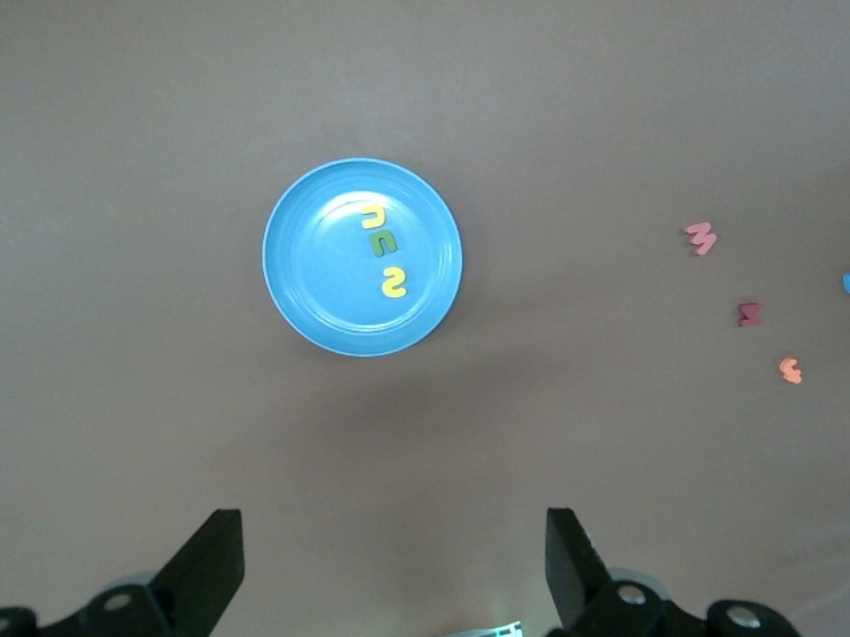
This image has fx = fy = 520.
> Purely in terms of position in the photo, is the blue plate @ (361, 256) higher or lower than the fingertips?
higher
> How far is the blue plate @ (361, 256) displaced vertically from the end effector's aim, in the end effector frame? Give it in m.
up: 0.099 m
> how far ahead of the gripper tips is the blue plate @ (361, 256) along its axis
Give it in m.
0.373 m
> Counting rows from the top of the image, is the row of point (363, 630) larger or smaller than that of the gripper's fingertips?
larger
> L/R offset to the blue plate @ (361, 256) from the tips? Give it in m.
left: 0.059 m
